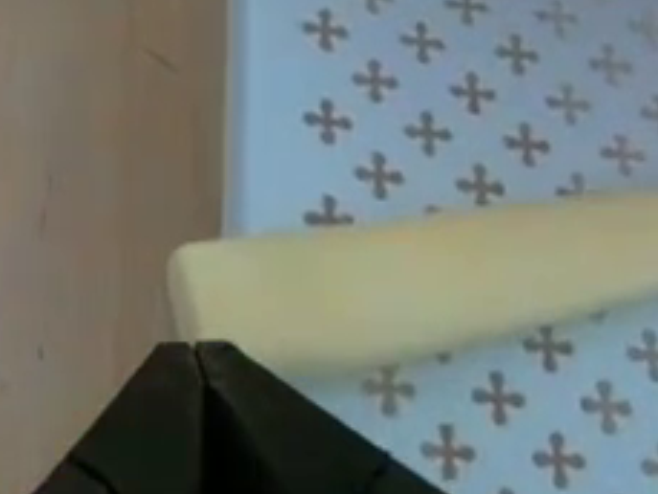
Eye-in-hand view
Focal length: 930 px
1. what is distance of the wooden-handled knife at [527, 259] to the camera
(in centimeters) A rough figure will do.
14
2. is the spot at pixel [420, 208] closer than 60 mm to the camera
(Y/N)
N.
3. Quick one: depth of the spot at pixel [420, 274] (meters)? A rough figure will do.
0.13
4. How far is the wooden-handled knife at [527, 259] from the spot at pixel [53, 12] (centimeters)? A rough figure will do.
20
